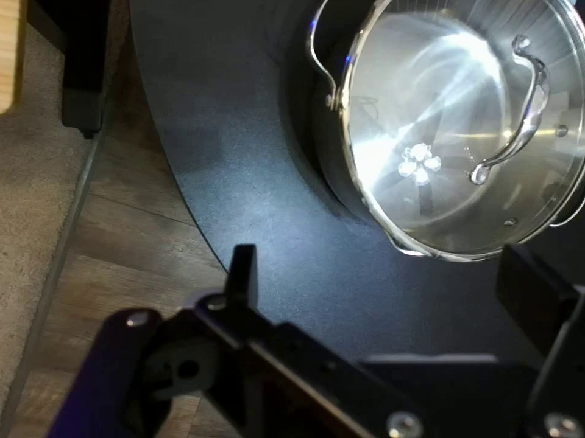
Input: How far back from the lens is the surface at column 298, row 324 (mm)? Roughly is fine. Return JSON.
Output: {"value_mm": 481}
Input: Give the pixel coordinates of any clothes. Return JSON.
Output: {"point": null}
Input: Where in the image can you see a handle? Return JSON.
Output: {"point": [535, 106]}
